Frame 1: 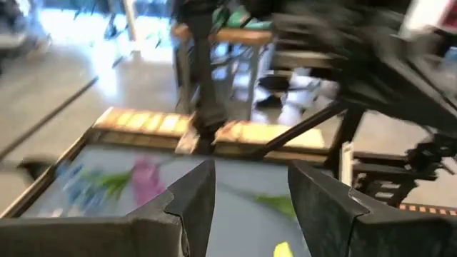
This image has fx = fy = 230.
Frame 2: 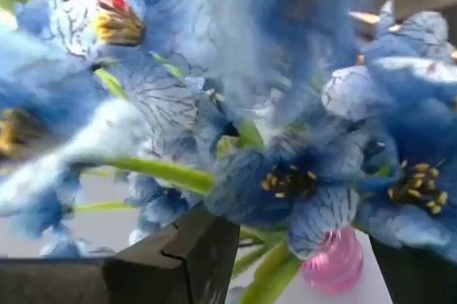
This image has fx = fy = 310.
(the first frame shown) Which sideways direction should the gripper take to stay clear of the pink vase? right
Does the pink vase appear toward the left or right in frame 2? right
